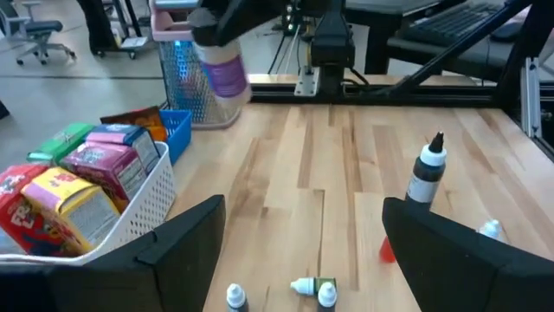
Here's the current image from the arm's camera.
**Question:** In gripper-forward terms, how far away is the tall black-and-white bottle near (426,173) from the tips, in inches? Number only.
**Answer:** 8.8

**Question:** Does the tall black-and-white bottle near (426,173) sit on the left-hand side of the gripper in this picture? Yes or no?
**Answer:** No

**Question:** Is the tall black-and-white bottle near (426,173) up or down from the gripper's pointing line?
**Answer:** down

